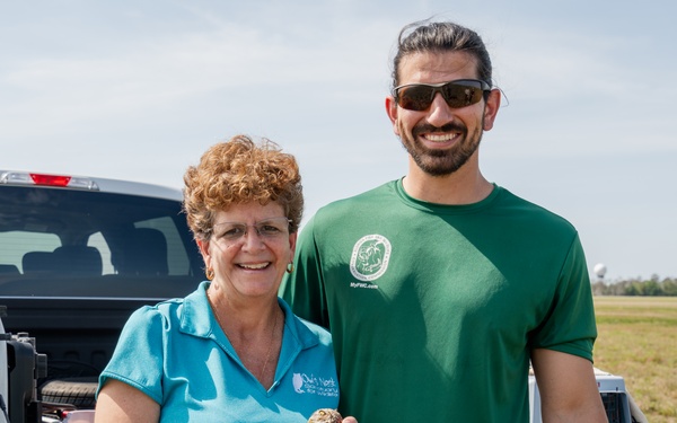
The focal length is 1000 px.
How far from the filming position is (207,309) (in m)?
2.93

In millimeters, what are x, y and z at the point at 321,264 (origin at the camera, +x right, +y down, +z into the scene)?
(-57, 173, 3260)

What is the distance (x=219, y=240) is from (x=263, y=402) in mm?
485

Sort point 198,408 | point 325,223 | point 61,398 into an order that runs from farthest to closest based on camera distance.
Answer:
point 61,398, point 325,223, point 198,408

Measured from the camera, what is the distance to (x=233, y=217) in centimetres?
291

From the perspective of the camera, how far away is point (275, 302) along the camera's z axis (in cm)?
310

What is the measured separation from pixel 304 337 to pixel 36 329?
6.53 feet

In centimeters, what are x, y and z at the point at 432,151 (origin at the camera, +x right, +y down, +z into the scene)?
(30, -19, 315)

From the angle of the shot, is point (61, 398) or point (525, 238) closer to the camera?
point (525, 238)

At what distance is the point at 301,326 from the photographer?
122 inches

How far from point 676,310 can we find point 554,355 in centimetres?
6180

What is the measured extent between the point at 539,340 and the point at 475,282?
0.31 metres

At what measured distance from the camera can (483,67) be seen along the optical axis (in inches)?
131

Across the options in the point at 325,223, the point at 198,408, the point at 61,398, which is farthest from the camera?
the point at 61,398

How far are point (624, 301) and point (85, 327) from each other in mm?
79136

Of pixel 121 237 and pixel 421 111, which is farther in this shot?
pixel 121 237

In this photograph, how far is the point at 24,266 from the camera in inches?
184

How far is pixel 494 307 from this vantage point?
3.04 meters

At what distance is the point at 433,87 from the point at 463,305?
27.7 inches

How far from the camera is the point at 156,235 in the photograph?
4.96 meters

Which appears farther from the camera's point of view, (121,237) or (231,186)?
(121,237)

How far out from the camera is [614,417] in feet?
15.3

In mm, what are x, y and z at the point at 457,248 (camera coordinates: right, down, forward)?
(371, 116, 3115)
